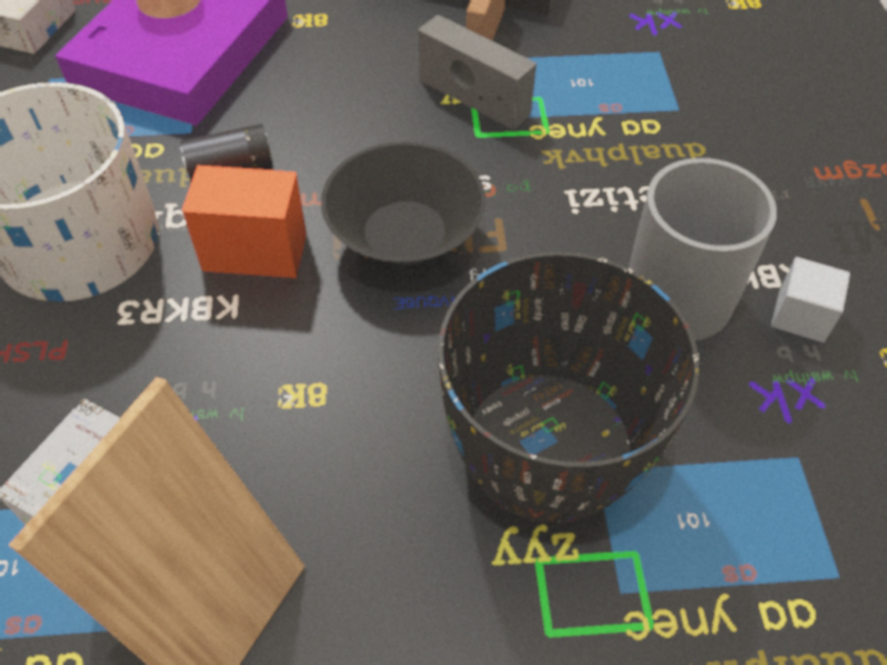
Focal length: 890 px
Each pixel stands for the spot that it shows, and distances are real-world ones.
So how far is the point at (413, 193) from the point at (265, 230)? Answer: 0.120 meters
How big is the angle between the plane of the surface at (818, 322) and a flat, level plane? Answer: 90 degrees
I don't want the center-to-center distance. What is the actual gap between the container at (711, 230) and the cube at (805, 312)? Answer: 0.025 meters
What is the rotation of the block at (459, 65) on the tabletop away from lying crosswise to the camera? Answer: 39 degrees
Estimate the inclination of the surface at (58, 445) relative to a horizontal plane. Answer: 0 degrees
